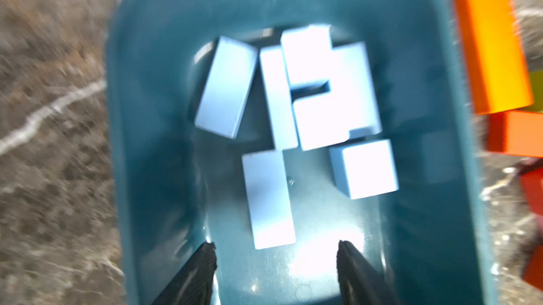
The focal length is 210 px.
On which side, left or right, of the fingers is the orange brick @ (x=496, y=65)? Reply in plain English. For alignment with the orange brick @ (x=496, y=65), the direction of travel is right.
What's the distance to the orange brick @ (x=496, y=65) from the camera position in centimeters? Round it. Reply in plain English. The camera sees the orange brick @ (x=496, y=65) at a depth of 15 cm.
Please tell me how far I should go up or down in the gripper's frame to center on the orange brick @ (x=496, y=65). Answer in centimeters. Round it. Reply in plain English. The gripper's vertical error to the orange brick @ (x=496, y=65), expressed in its own frame, is 6 cm up.
